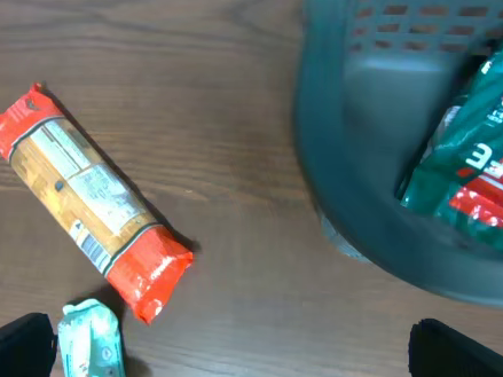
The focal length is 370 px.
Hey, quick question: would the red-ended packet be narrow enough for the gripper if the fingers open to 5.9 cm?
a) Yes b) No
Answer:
b
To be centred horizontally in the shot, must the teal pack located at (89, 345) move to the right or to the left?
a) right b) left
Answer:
a
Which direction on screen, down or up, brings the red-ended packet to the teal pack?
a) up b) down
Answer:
b
